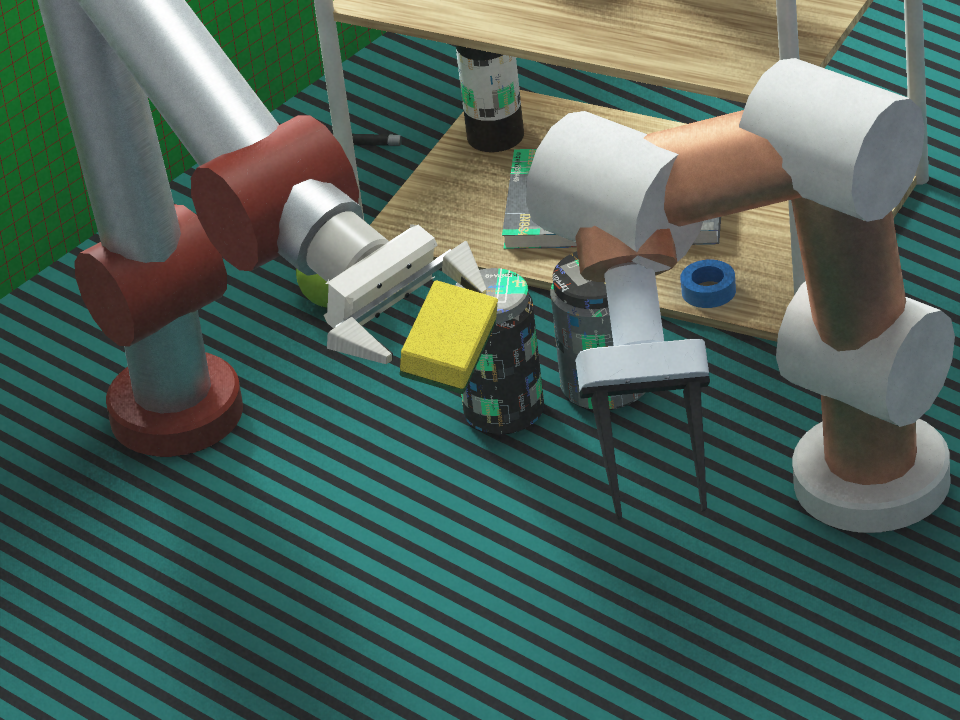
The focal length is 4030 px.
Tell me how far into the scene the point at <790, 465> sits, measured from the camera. 375 cm
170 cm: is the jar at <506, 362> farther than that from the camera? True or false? True
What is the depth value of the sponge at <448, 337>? 332 cm
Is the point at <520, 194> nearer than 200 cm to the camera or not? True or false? False
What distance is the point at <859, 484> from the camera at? 366 cm
